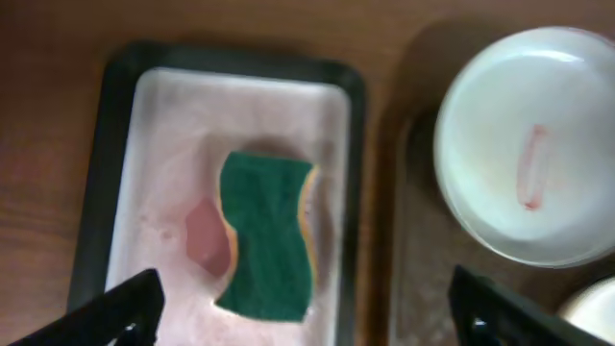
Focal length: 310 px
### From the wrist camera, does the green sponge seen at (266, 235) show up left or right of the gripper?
left

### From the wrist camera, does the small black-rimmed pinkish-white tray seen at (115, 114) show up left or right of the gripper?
left

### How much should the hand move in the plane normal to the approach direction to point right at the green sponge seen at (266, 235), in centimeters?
left by 2.9 centimeters / down by 6.5 centimeters

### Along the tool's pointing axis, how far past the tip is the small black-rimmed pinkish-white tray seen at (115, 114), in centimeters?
16.8 centimeters

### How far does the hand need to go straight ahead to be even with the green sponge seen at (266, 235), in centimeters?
10.8 centimeters

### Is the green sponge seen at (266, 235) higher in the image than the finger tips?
yes

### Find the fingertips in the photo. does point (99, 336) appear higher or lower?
lower

